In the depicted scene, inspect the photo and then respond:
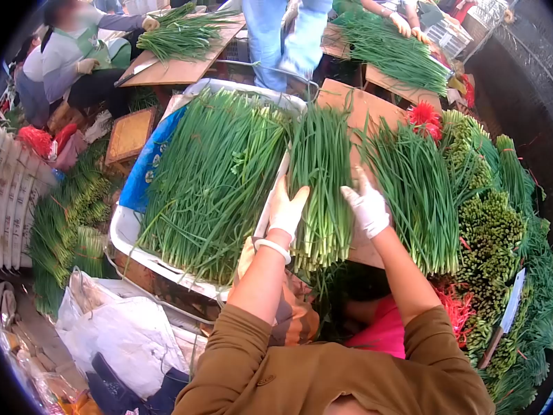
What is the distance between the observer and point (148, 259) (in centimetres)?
50.0

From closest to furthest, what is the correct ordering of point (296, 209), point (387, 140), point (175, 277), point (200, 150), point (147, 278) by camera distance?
point (296, 209), point (175, 277), point (387, 140), point (200, 150), point (147, 278)

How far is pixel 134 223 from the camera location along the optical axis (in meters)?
0.58

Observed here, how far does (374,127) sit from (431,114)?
0.809ft

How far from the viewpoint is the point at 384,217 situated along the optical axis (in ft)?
1.29

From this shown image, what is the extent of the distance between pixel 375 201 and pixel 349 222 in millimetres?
81

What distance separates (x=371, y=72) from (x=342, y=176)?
21.79 inches

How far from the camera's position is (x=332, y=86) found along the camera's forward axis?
0.62m

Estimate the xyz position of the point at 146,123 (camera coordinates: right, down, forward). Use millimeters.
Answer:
(-531, -333, 694)

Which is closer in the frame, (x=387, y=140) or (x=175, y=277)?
(x=175, y=277)

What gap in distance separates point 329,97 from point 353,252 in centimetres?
48.2

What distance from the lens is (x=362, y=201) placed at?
1.286 feet

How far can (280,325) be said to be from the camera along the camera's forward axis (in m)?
0.37

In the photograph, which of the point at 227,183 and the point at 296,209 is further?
the point at 227,183

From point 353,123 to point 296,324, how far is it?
0.56 metres

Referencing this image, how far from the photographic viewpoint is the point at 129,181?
531 millimetres

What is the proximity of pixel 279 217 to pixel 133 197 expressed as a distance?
1.556 feet

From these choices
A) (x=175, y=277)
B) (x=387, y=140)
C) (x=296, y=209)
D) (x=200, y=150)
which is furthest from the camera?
(x=200, y=150)

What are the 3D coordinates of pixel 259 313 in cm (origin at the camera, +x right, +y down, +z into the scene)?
(-3.0, 17.4, 31.9)

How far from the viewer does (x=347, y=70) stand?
109.5 centimetres

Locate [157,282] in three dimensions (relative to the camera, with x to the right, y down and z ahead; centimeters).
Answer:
(-51.6, 31.6, 76.9)

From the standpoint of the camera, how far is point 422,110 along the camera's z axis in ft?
1.80

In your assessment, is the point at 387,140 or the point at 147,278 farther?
the point at 147,278
